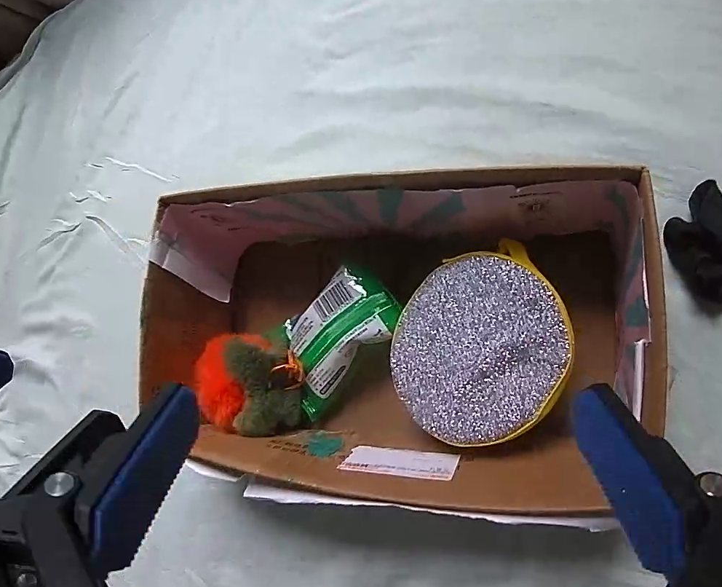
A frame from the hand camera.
Prompt: Can you tell if point column 430, row 87 is more than 0.1 m away from the camera? Reply YES or NO.
Response: YES

Prompt: Tell me the distance from the viewpoint to point column 586, row 108. In m, please.
Response: approx. 0.277 m

Prompt: dist point column 578, row 283 to point column 431, row 81? In m, please.
Response: approx. 0.195 m

Prompt: How much is the distance from point column 135, row 330 to point column 430, row 87? In m, please.
Response: approx. 0.358 m

Prompt: Distance from point column 371, row 276 to point column 285, row 4? In m, please.
Response: approx. 0.333 m

Prompt: Check which of point column 285, row 4 and point column 371, row 276 is farther from the camera.
Response: point column 285, row 4

